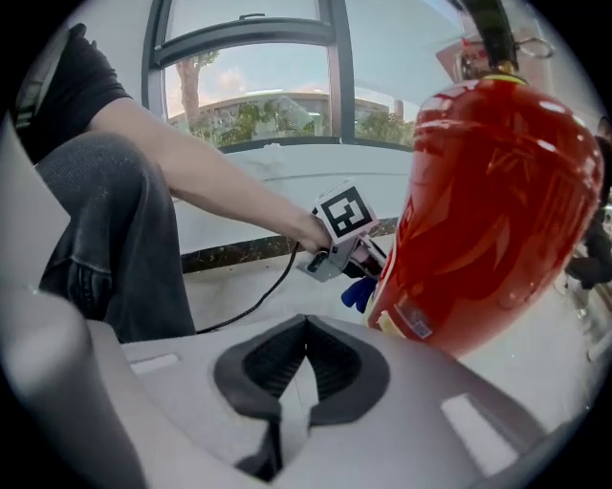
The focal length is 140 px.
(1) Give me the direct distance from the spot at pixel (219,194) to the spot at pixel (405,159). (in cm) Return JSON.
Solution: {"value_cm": 65.5}
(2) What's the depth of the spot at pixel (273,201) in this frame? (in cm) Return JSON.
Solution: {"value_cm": 21.0}
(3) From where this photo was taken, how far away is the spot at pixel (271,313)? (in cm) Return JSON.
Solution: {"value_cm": 38.8}
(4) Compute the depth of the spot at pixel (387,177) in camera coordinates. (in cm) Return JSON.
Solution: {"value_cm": 49.2}
